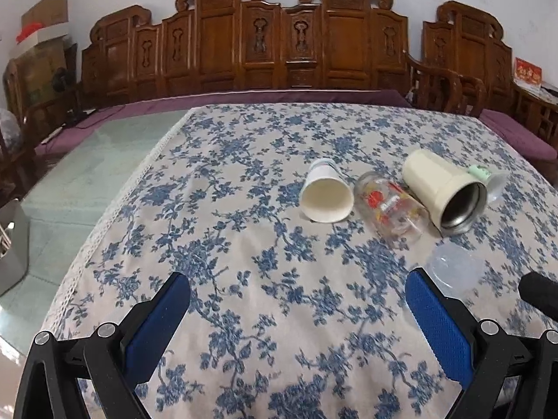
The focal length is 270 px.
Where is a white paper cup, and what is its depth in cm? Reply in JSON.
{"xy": [326, 201], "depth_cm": 35.4}
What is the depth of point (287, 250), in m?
0.325
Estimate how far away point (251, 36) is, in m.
1.229
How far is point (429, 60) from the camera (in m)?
1.264
